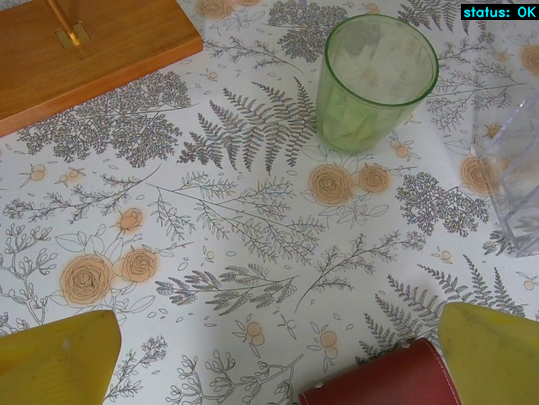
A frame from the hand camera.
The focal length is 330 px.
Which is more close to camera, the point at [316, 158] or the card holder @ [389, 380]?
card holder @ [389, 380]

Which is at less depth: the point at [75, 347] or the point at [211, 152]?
point at [75, 347]

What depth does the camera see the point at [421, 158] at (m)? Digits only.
0.312

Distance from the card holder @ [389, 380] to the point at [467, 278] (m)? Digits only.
0.116

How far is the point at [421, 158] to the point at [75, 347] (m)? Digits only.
0.312

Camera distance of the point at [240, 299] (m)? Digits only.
0.259

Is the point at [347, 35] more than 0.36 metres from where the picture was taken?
No

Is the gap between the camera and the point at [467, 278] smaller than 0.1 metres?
No

